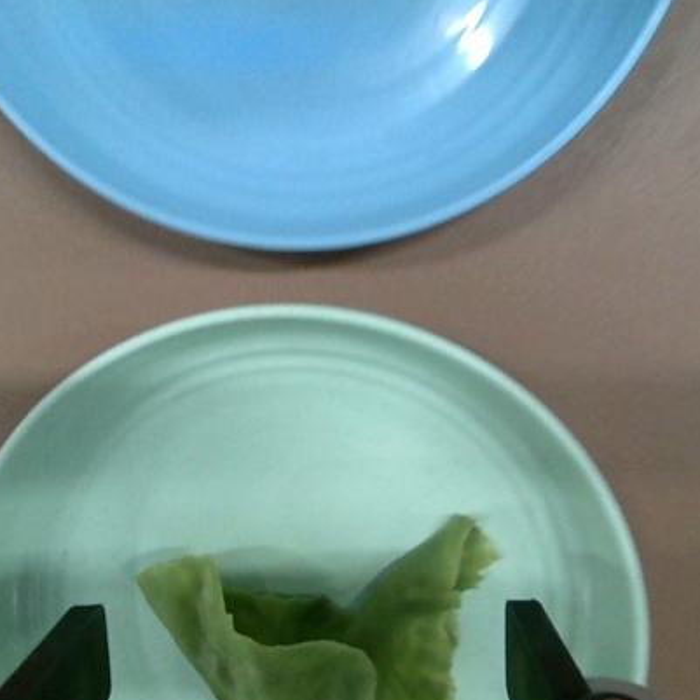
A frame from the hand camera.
Getting the TCP in line with the mint green plate at pixel (297, 442) takes 5 mm left and 33 mm up.
The lateral correction needed for the blue plate at pixel (273, 96) is to the left.
The forward offset of the mint green plate at pixel (297, 442) from the gripper's fingertips along the tool axis is 39 mm.
Only counting the approach direction, the blue plate at pixel (273, 96) is forward of the fingertip plane by 36 mm.
